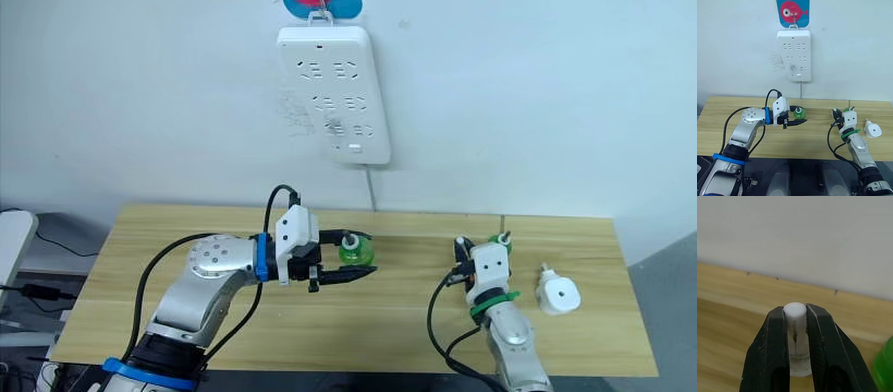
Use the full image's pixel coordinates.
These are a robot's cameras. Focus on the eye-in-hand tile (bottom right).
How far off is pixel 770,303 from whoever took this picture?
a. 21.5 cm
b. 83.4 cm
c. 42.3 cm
a
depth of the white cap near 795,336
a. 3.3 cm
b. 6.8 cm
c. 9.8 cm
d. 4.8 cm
c
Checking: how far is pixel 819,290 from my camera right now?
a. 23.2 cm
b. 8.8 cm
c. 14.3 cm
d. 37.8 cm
a
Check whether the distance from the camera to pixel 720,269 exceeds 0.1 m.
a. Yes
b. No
a
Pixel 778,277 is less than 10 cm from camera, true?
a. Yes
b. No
b
